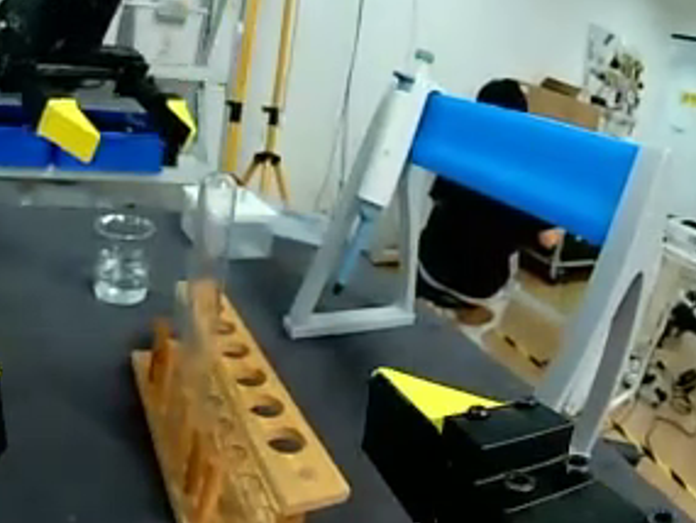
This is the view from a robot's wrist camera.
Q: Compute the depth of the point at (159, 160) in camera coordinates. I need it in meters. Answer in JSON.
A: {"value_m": 1.82}
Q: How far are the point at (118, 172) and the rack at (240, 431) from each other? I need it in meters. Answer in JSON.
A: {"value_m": 1.71}
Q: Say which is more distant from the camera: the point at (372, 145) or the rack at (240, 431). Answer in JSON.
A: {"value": "point at (372, 145)"}
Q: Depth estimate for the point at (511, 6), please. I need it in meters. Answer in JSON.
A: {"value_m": 3.19}
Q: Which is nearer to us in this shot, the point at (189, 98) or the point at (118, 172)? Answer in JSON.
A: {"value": "point at (118, 172)"}
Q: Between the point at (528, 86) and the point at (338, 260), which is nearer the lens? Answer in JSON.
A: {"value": "point at (338, 260)"}
